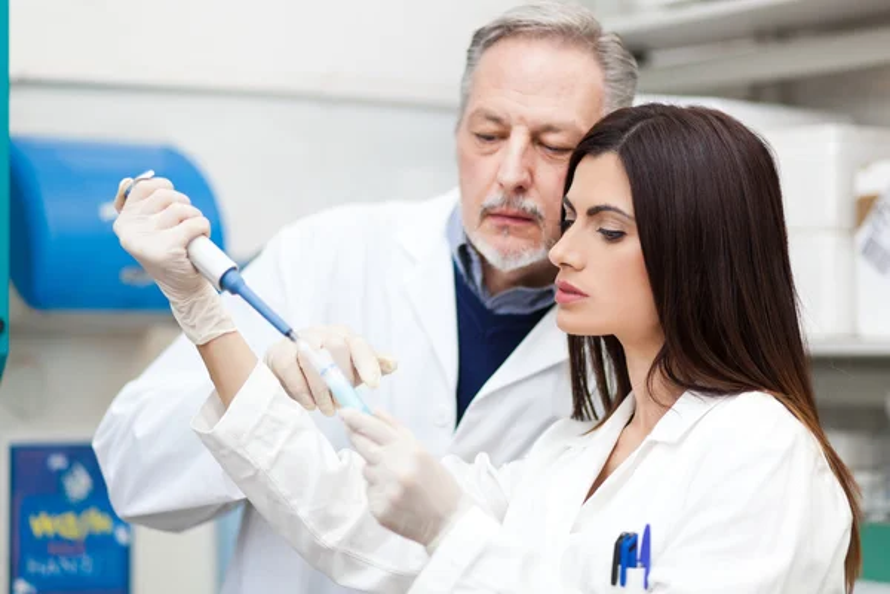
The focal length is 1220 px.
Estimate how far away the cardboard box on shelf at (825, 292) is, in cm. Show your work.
Edges: (820, 230), (829, 339)
Real size ≈ 19.9 cm
Apparent size = sqrt((829 - 820)^2 + (339 - 230)^2) = 109 px
Depth = focal length * real size / apparent size = 1220 * 19.9 / 109 = 222.7 cm
